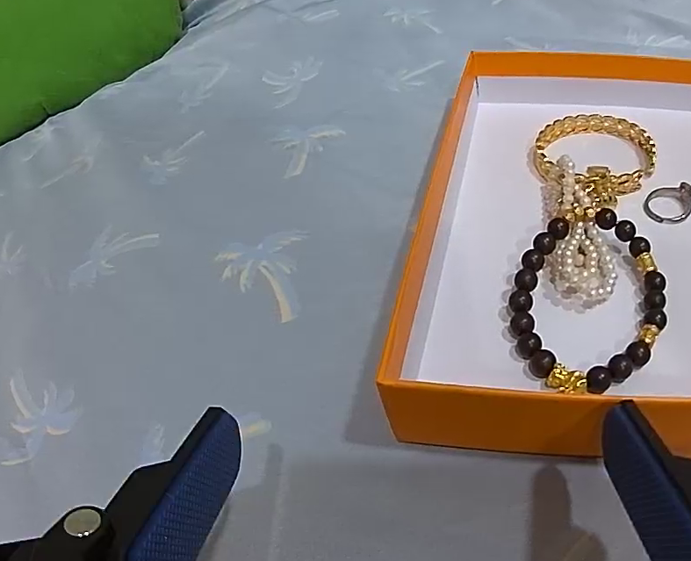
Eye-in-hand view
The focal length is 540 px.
how far away is the spot at pixel <548, 275> from the camera in this shot
Answer in a sentence. The depth is 7.1 in.
Tell me the distance from the camera to the spot at pixel <15, 387>. Answer in a sentence. Its depth is about 7.7 in.
Can you tell how far the spot at pixel <62, 181> is from the camera? Tell me briefly. About 12.7 in.
Range to the spot at pixel <28, 155>? Tell me briefly. 14.9 in.
which one is more distant the spot at pixel <661, 80> or the spot at pixel <569, 533>
Answer in a sentence. The spot at pixel <661, 80> is deeper.
